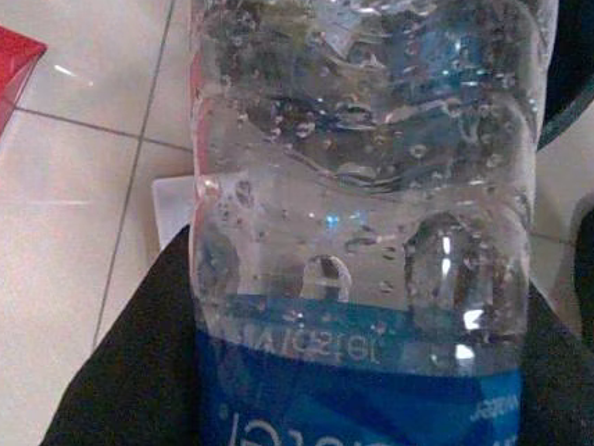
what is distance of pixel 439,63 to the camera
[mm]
Approx. 72 millimeters.

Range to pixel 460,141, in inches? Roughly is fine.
Approx. 3 inches.

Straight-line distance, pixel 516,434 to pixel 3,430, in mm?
Approx. 657 millimeters.

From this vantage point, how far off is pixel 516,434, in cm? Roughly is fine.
Approx. 7 centimeters.

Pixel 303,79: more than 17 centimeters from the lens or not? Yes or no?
No.

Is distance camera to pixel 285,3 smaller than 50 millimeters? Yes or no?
No.

